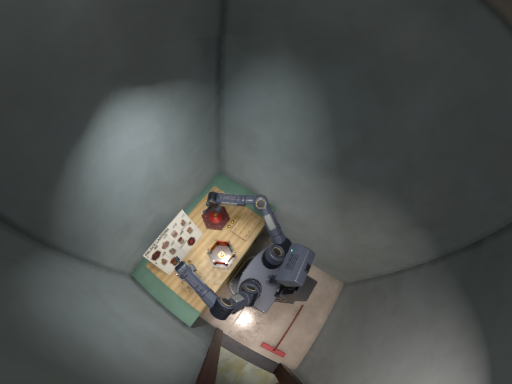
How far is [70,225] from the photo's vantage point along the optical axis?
0.602 metres

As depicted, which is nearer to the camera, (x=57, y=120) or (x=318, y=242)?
(x=57, y=120)

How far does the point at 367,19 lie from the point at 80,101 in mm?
996

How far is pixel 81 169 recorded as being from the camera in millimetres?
562

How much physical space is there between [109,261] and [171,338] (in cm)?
60.6

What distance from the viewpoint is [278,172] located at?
53.94 inches

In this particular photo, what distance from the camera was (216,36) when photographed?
76.5 cm

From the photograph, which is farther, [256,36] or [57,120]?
[256,36]

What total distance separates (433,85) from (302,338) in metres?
2.450

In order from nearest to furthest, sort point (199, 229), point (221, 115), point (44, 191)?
1. point (44, 191)
2. point (221, 115)
3. point (199, 229)

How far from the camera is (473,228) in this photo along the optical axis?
633 mm

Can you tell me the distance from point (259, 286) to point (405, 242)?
106.0cm

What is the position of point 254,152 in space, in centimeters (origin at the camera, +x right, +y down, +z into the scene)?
(-1.0, -27.1, 135.9)

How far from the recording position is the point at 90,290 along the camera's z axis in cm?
57.9

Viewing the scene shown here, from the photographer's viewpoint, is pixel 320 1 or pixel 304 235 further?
pixel 304 235

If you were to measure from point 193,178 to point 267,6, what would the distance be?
1222mm

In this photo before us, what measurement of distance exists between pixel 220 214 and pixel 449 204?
5.180 ft

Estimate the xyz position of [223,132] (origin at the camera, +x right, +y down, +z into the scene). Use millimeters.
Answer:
(-233, -427, 1385)

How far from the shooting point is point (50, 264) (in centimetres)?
43.3

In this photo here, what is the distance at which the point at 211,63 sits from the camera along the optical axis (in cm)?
87.8

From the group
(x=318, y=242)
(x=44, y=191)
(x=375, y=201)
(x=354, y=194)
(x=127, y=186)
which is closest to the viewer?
(x=44, y=191)

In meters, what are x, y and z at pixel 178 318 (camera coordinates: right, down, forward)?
(-0.589, 0.962, 1.236)

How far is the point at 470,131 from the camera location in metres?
0.430
